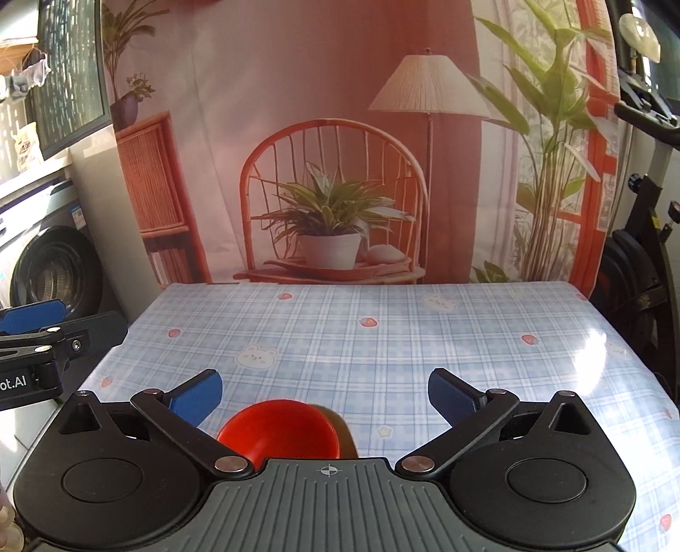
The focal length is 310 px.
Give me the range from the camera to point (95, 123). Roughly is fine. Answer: 40 inches
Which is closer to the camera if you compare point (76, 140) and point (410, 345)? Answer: point (410, 345)
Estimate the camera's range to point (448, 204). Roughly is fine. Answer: 25 inches
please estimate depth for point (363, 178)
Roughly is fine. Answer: 25 inches
